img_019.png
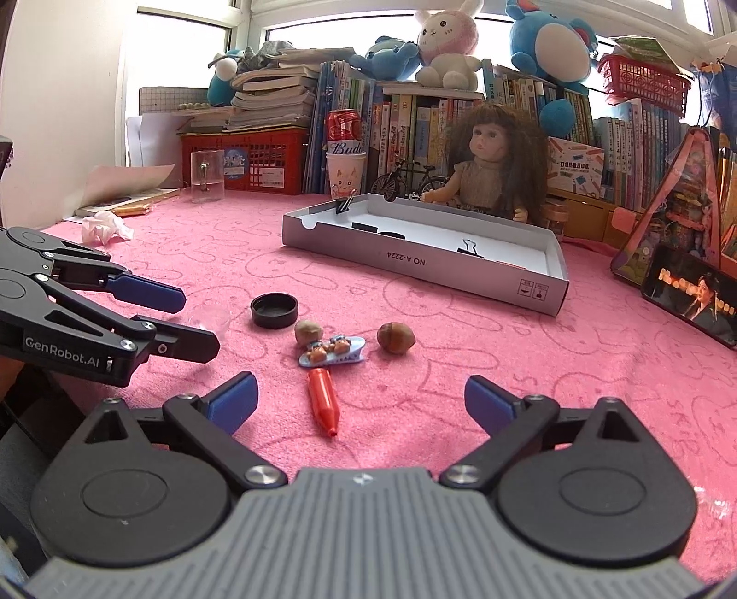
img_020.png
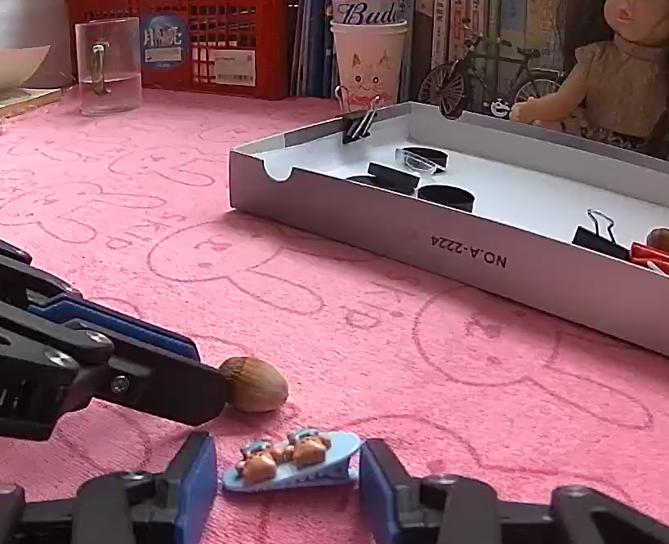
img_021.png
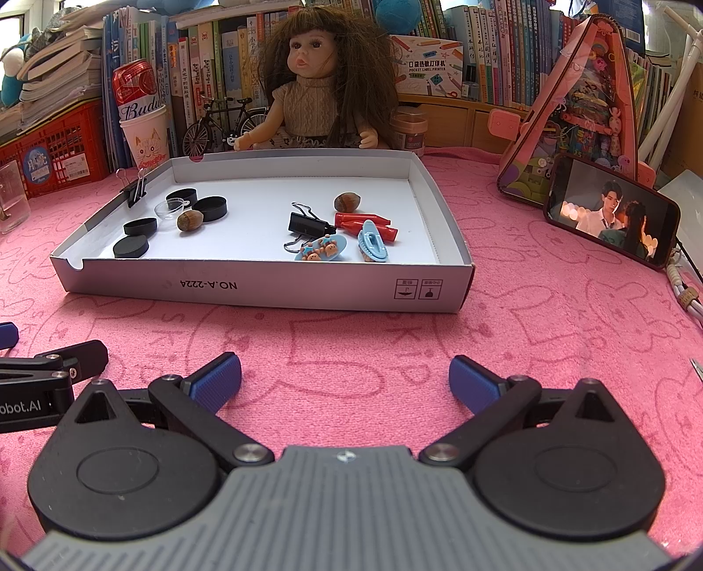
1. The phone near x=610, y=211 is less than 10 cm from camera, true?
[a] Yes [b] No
b
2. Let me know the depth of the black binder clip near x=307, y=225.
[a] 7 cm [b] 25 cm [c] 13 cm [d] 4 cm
b
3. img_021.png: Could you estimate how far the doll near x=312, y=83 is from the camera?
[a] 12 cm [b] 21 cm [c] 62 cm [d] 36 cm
d
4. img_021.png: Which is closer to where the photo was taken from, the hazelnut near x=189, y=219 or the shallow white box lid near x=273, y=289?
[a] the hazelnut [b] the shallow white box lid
b
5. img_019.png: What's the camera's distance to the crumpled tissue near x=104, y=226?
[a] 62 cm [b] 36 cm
b
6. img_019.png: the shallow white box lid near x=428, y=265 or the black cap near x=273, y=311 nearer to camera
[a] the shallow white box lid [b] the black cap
b
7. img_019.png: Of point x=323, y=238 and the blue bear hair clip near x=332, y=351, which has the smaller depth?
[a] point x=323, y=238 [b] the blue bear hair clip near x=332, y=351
b
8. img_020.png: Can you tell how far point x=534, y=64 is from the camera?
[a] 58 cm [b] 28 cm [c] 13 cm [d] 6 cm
a
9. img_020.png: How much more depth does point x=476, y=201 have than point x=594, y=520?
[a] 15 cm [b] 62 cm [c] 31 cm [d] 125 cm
c
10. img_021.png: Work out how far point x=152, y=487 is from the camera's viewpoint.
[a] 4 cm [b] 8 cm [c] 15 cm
a
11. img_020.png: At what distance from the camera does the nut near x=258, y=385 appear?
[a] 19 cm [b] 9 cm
a
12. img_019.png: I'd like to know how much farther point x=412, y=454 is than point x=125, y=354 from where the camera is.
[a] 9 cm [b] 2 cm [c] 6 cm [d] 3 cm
d
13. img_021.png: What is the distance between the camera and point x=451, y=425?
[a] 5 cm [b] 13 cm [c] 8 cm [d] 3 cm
b
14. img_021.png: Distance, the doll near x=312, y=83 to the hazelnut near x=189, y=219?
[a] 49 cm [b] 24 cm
b
